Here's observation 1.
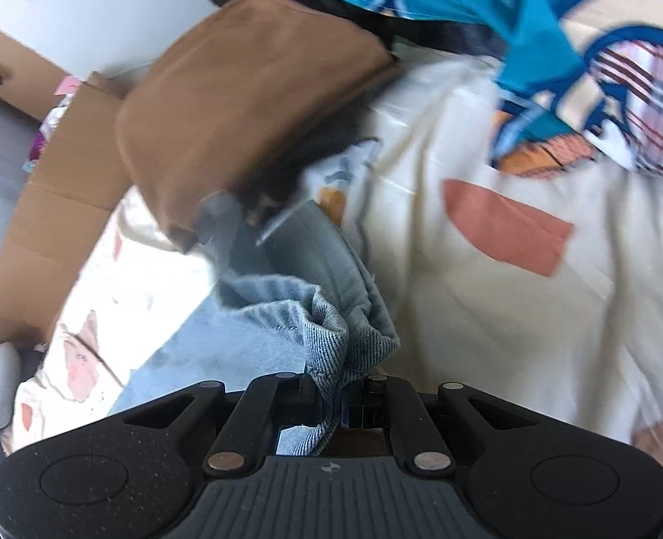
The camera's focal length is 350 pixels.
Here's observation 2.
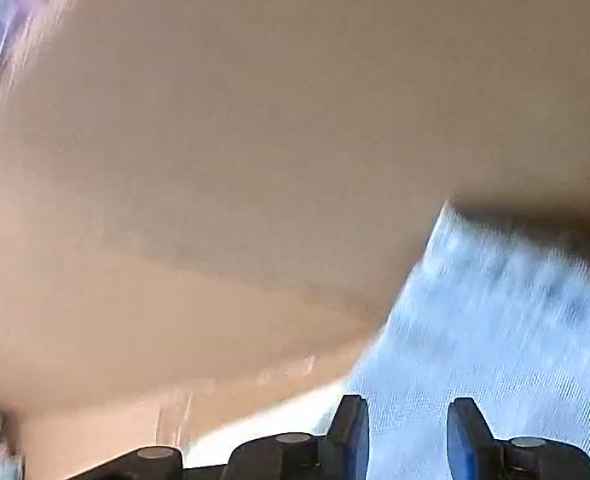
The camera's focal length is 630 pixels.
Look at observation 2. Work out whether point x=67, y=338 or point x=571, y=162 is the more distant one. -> The more distant is point x=67, y=338.
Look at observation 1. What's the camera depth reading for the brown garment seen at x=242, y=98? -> That's 287 mm.
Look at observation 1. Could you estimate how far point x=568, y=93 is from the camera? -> 163 mm from the camera.
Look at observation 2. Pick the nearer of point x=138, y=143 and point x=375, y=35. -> Point x=375, y=35 is the nearer one.
